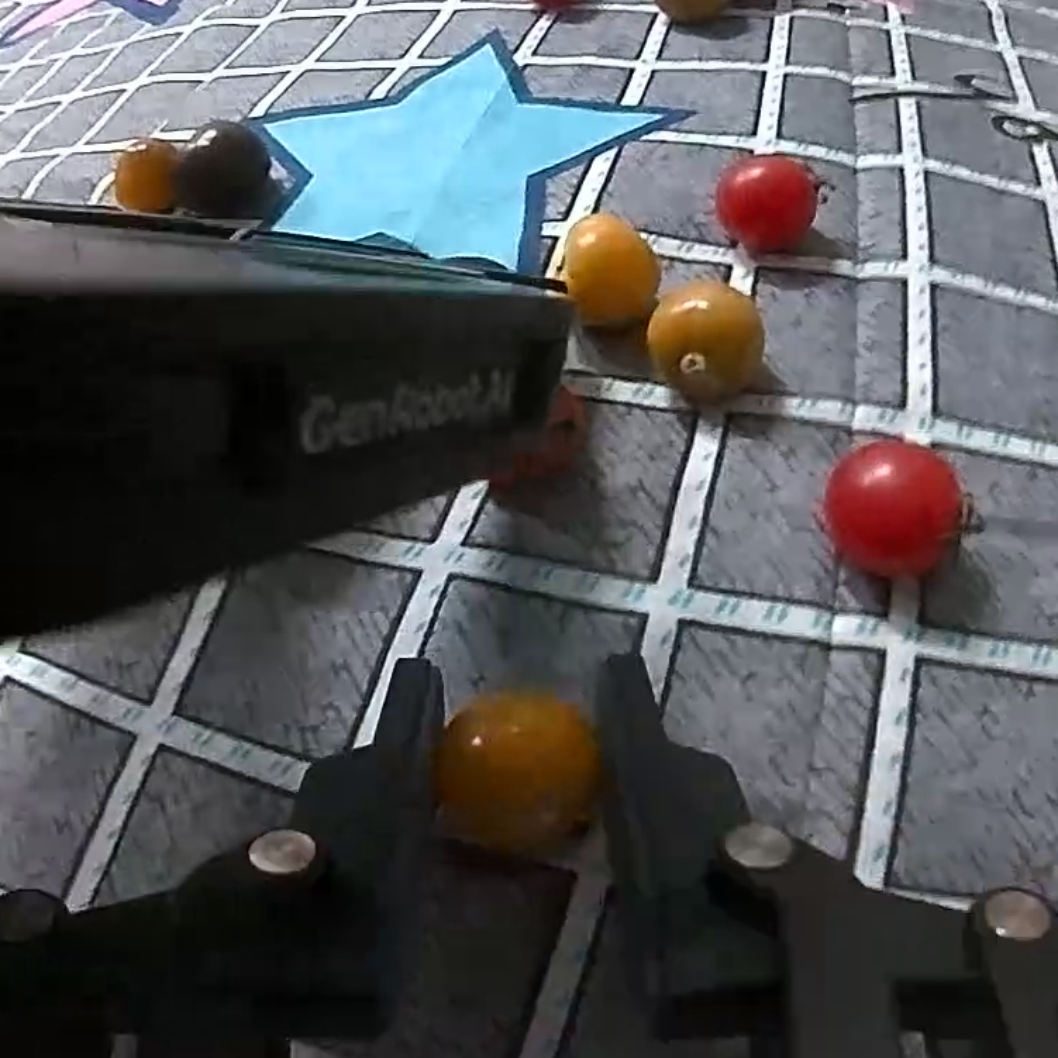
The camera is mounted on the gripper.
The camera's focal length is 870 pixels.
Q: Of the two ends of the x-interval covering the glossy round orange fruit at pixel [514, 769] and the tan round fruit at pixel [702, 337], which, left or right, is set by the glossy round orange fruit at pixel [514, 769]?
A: Left
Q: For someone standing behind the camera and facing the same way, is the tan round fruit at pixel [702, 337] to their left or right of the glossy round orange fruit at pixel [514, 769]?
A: Right
